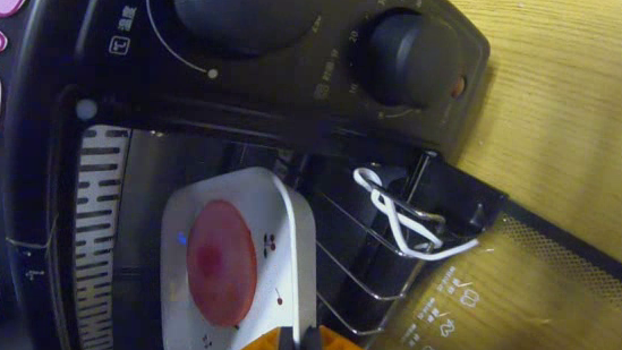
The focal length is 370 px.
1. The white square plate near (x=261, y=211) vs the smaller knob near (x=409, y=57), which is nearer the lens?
The smaller knob
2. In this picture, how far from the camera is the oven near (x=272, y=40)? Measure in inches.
3.3 inches
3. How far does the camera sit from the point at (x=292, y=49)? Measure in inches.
3.9 inches
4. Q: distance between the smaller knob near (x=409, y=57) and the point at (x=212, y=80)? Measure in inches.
2.4 inches
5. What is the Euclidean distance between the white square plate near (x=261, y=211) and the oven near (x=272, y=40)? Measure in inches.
4.4 inches
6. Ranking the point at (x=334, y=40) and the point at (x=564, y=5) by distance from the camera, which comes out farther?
The point at (x=564, y=5)
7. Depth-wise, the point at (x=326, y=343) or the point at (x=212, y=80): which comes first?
The point at (x=212, y=80)
